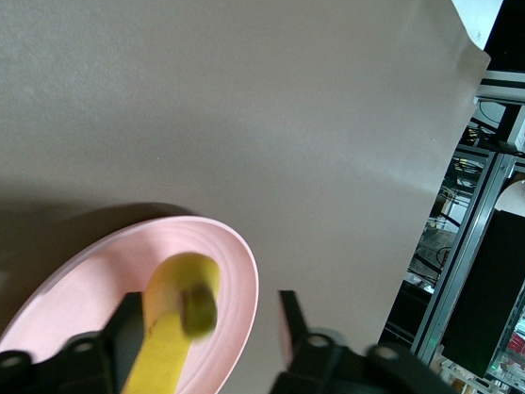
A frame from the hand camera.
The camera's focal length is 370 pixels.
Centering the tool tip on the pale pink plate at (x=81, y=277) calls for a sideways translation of 3 inches to the left.
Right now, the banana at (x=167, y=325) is 1 inch from the gripper tips.
